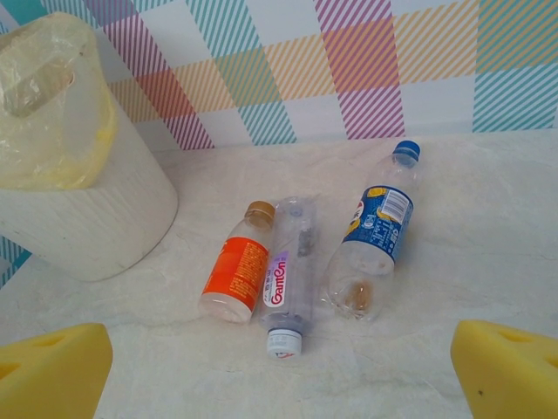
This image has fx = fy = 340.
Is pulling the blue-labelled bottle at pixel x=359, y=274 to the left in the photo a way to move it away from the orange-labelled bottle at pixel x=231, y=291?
no
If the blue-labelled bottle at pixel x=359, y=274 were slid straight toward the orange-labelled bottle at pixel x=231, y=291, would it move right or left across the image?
left
